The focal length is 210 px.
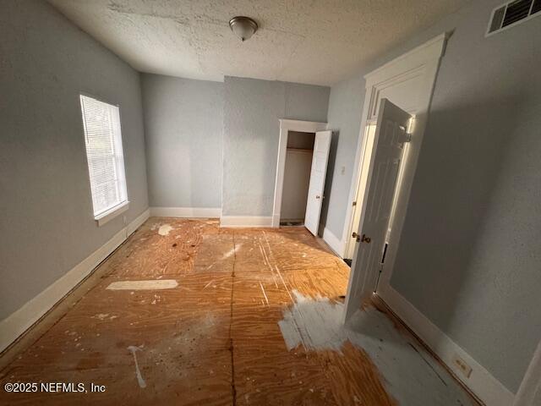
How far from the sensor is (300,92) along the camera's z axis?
3.93 m

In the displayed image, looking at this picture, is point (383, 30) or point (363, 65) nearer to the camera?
point (383, 30)

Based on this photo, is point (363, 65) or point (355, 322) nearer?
point (355, 322)

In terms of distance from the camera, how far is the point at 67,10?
2.00 m

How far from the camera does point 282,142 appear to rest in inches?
161

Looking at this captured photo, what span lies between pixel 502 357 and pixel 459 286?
0.44 metres

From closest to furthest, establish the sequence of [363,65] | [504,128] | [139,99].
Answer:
[504,128]
[363,65]
[139,99]

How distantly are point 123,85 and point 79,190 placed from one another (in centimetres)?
196

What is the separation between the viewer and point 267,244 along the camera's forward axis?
144 inches

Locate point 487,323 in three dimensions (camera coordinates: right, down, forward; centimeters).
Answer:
(146, 81, 143)

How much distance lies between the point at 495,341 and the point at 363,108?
2.67 metres

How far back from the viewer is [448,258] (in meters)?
1.69

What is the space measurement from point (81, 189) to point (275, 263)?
8.21ft

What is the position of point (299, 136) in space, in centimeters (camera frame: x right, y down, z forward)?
(64, -146, 469)

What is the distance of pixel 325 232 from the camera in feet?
12.9

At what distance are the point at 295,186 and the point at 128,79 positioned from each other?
3580mm

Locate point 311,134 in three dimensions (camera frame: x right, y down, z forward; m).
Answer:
(0.91, -1.54, 4.76)

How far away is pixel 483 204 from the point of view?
147 cm

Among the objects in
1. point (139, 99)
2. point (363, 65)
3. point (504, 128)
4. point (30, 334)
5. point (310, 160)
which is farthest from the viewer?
point (310, 160)

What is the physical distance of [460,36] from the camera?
163cm

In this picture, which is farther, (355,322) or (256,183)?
(256,183)

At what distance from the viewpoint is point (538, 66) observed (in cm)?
123

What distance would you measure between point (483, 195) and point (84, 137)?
12.5 feet
